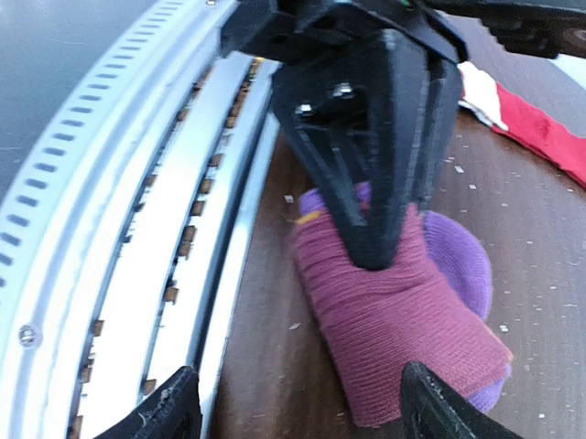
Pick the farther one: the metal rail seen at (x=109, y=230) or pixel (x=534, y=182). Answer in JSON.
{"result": "pixel (x=534, y=182)"}
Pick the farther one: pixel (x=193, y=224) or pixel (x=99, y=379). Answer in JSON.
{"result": "pixel (x=193, y=224)"}
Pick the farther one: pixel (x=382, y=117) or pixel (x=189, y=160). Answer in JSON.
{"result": "pixel (x=189, y=160)"}
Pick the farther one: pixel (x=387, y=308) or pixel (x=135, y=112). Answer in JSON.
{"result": "pixel (x=135, y=112)"}
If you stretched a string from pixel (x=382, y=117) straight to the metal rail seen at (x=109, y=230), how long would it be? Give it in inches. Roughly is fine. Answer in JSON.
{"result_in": 5}
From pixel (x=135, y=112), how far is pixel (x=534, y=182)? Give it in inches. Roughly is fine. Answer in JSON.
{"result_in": 12}
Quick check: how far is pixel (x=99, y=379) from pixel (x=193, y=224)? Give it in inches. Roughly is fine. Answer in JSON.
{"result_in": 3}
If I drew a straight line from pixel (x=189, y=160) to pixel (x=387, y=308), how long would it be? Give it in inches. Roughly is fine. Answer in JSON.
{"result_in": 5}
